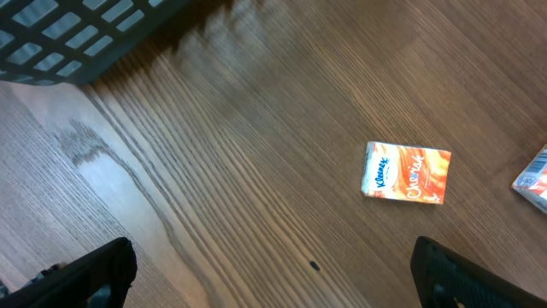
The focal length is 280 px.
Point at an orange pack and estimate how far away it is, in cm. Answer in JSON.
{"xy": [405, 169], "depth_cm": 25.6}
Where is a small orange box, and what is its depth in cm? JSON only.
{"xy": [531, 182], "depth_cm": 26.1}
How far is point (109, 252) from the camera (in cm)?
8.2
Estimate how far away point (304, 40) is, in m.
0.29
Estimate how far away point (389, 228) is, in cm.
28.6
